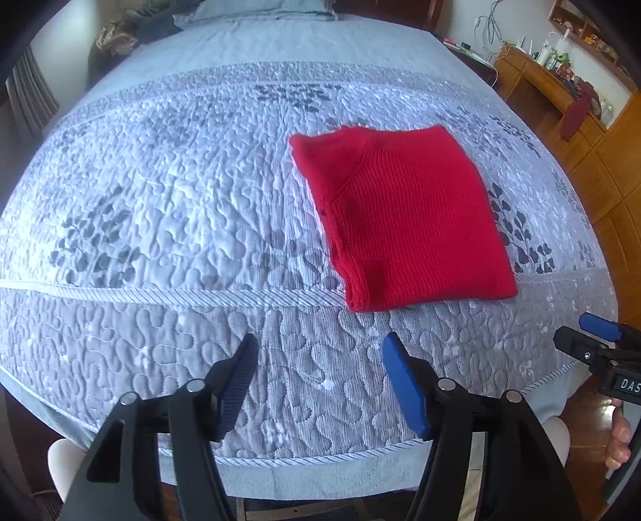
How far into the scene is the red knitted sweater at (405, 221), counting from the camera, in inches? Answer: Around 10 inches.
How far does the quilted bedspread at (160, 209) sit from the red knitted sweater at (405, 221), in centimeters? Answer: About 30 centimeters.
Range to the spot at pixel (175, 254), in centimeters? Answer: 24 centimeters from the camera.
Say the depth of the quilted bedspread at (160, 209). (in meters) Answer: Somewhere near 0.26 meters.
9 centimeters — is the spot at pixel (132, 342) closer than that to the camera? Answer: no
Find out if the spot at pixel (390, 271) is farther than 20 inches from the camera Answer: no
